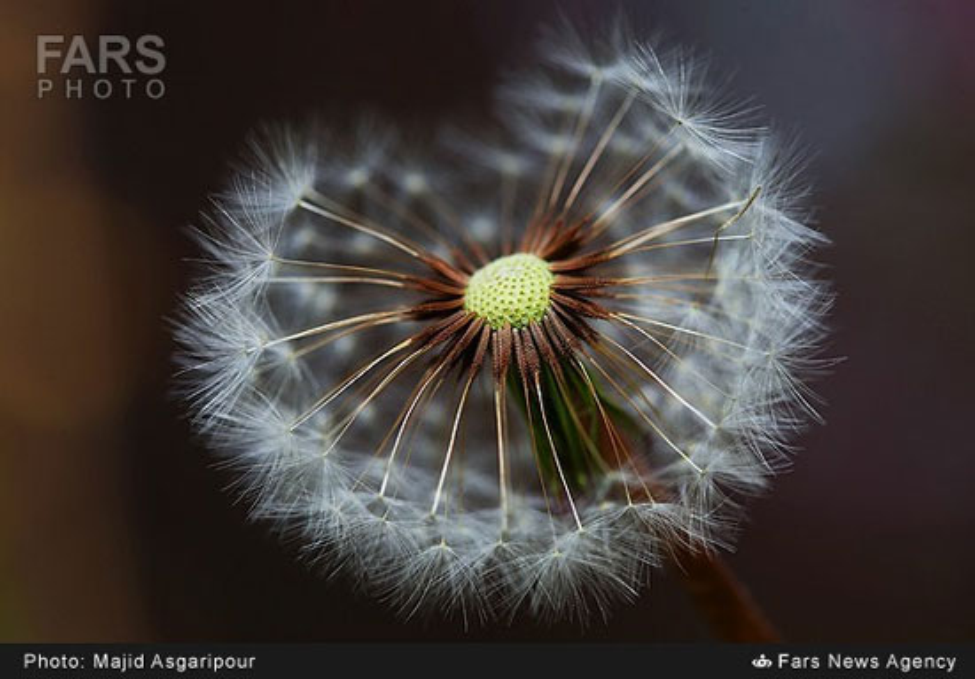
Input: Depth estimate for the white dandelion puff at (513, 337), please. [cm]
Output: 9.4 cm.
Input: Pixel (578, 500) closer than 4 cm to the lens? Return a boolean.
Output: False
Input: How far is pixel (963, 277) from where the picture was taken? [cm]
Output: 12.8 cm.
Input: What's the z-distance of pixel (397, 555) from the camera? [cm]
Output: 9.6 cm.
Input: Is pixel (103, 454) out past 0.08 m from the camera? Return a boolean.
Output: True
